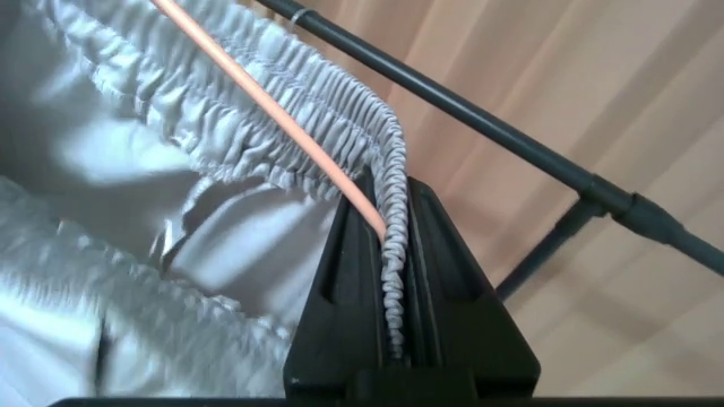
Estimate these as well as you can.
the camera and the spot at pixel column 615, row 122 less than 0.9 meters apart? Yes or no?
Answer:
yes
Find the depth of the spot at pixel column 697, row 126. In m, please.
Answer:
0.493 meters
